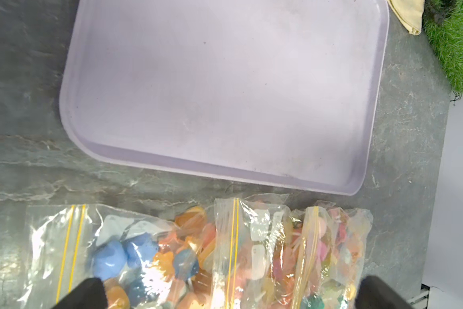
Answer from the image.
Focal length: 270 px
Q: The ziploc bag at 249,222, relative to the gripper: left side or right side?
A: right
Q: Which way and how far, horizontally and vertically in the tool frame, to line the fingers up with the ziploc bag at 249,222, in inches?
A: 0.9 right, then 3.1 down
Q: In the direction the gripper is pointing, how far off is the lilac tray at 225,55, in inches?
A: 6.9
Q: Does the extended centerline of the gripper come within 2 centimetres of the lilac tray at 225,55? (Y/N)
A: N.
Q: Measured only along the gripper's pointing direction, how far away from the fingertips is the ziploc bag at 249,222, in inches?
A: 4.7
